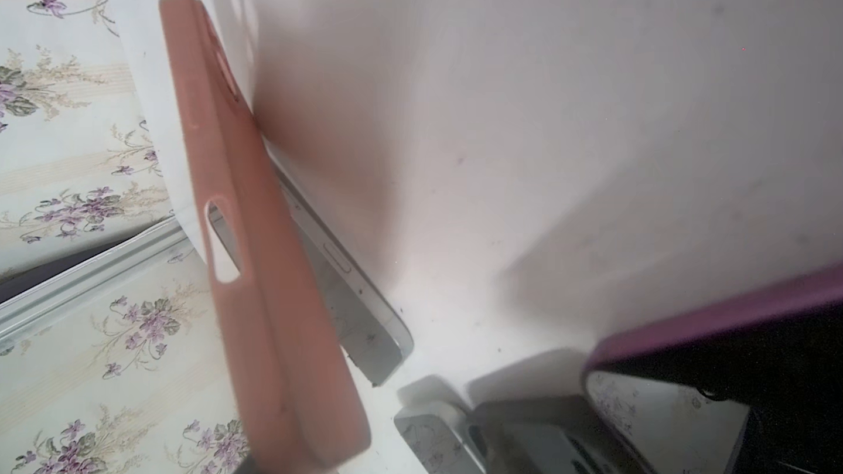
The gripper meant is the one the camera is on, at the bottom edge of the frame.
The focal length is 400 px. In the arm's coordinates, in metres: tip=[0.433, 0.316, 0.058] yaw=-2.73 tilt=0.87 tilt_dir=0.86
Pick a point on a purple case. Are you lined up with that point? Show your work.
Purple case: pixel (755, 314)
Going straight down, the gripper lands at: (501, 322)
Error right in the picture ≈ 0.036 m
Error up in the picture ≈ 0.052 m
Picture right, in the arm's axes = (cos(yaw), sin(yaw)) = (cos(-2.73), sin(-2.73)) = (-0.916, -0.400)
Picture up, in the arm's axes = (-sin(yaw), cos(yaw)) = (0.400, -0.916)
Move = error right × picture right + error up × picture up = 0.036 × (-0.916, -0.400) + 0.052 × (0.400, -0.916) = (-0.012, -0.062) m
New position = tip + move = (0.433, 0.316) + (-0.012, -0.062) = (0.421, 0.254) m
Distance to move = √((-0.012)² + (-0.062)²) = 0.063 m
Lined up (within 0.02 m)? 0.063 ≥ 0.02, so no
